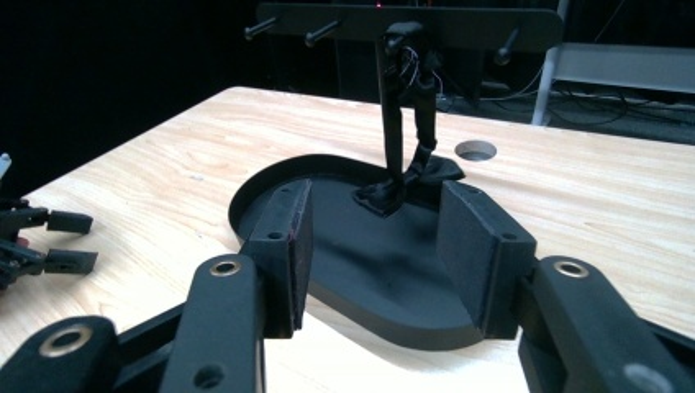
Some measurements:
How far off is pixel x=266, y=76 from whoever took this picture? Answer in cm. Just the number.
169.4
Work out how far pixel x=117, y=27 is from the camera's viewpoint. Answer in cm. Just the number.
122.2
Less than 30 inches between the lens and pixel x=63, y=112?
No
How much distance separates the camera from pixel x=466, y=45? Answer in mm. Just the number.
240
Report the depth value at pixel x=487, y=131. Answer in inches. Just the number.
18.4
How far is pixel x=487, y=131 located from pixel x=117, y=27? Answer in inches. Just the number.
52.5
